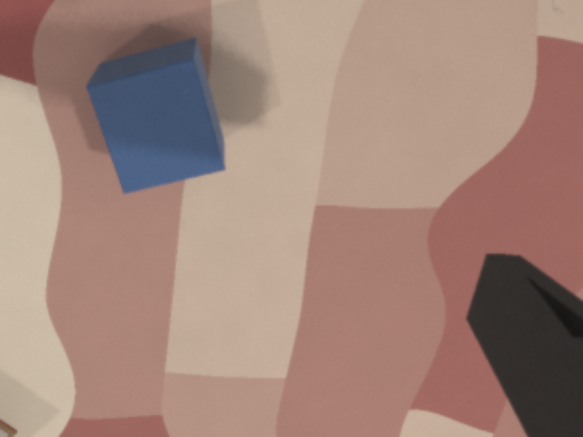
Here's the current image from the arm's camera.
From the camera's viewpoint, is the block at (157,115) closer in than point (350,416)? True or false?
true
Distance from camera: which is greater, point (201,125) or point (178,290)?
point (178,290)
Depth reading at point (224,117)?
~143 millimeters
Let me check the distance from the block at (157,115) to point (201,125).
~8 millimeters
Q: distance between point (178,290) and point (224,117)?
~46 millimeters
